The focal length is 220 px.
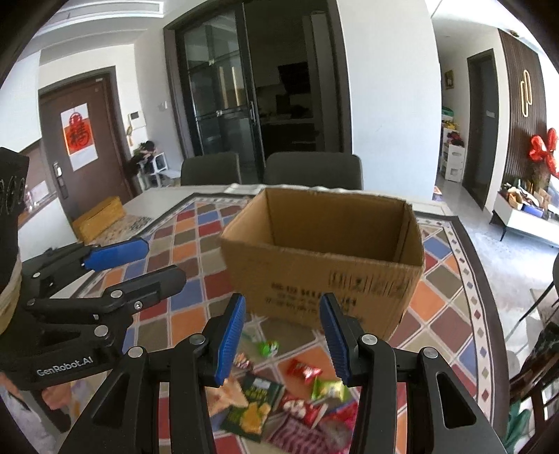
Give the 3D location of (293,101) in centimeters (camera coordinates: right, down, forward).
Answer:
(19.1, -229.7, 301.6)

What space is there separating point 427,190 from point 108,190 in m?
2.91

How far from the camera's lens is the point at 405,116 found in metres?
0.98

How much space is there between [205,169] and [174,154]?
1223mm

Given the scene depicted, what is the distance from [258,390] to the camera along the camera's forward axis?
212 mm

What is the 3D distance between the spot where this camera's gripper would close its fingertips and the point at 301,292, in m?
0.12

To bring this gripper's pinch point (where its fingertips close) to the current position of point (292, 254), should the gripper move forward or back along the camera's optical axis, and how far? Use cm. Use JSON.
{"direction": "forward", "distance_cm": 7.9}

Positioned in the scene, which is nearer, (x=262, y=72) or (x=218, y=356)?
(x=218, y=356)

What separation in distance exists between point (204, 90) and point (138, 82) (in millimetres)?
949

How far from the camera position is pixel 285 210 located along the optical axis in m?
0.35

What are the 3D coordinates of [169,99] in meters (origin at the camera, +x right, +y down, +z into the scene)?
(-1.050, -1.323, 1.490)

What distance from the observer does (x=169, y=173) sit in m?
1.88

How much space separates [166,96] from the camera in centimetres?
148.3

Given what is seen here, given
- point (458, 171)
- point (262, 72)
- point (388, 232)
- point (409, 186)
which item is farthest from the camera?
point (262, 72)

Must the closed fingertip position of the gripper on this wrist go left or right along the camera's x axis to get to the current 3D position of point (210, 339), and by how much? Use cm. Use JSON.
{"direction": "left", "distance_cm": 2.9}

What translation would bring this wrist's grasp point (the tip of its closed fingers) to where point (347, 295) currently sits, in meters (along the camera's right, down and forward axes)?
(0.067, 0.021, 0.086)

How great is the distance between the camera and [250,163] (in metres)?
1.76

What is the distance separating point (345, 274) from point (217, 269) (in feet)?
0.98

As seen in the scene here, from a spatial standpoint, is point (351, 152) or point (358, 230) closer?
point (358, 230)

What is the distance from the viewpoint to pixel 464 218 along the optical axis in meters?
1.71

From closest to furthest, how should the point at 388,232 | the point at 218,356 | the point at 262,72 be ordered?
the point at 218,356, the point at 388,232, the point at 262,72

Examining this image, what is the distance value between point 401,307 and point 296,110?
3.63 m

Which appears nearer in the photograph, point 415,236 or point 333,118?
point 415,236

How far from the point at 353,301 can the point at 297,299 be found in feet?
0.22

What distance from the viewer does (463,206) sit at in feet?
6.25

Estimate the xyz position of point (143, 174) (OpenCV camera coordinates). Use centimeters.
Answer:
(-148.8, -70.5, 188.6)

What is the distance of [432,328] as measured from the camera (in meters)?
0.25
